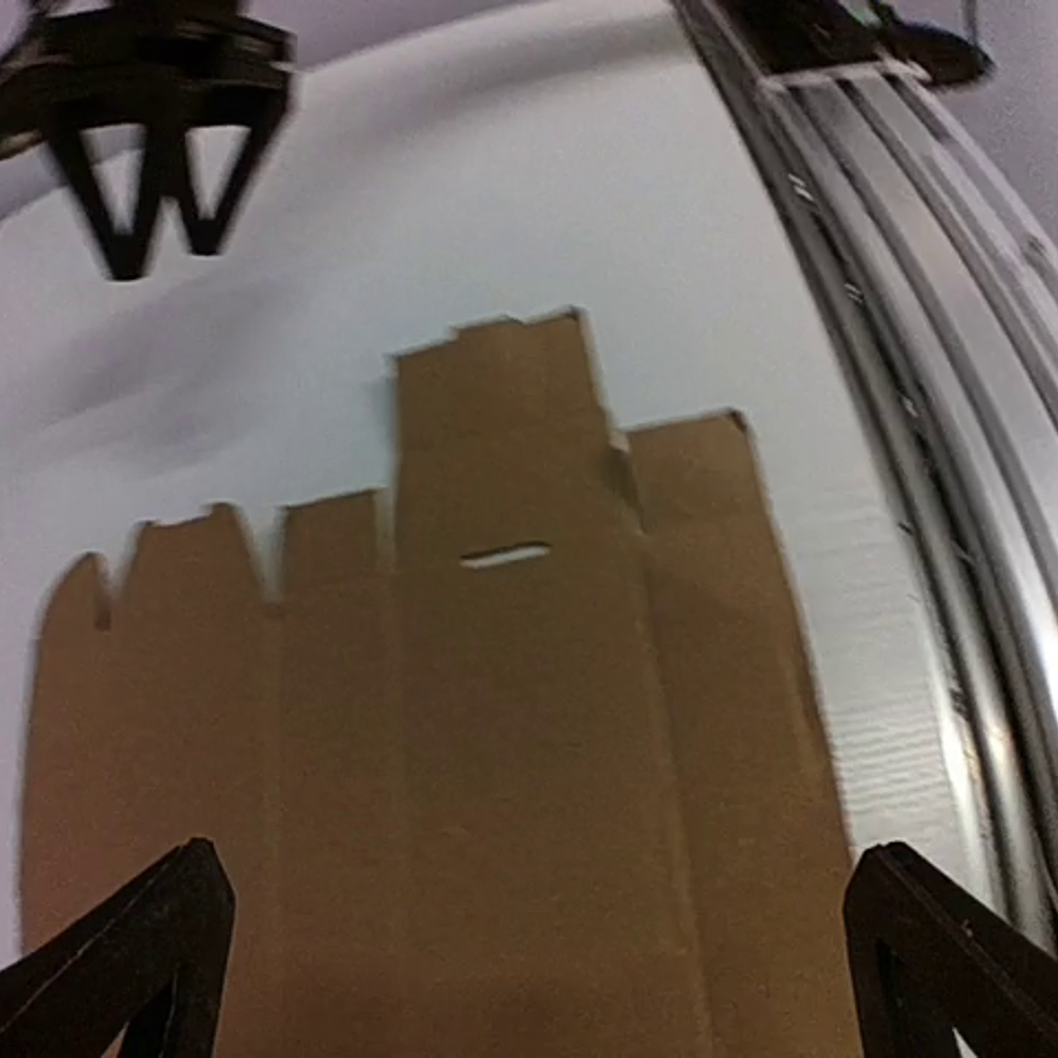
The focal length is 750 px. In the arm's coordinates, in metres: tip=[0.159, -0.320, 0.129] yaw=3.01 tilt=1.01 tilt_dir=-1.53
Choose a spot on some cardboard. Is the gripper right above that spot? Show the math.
Cardboard: pixel (505, 772)
Spot straight below the gripper: (650, 912)
Offset right in the picture ≈ -0.044 m
Offset up in the picture ≈ 0.046 m
Picture right, in the arm's axes = (cos(yaw), sin(yaw)) = (cos(3.01), sin(3.01)) = (-0.991, 0.131)
Picture up, in the arm's axes = (-sin(yaw), cos(yaw)) = (-0.131, -0.991)
Move = offset right · picture right + offset up · picture up = -0.044 · (-0.991, 0.131) + 0.046 · (-0.131, -0.991) = (0.038, -0.051) m
Goal = tip + move = (0.159, -0.320) + (0.038, -0.051) = (0.197, -0.371) m
Distance to move = √(0.038² + (-0.051)²) = 0.064 m
Lined up (within 0.02 m)? 0.064 ≥ 0.02, so no
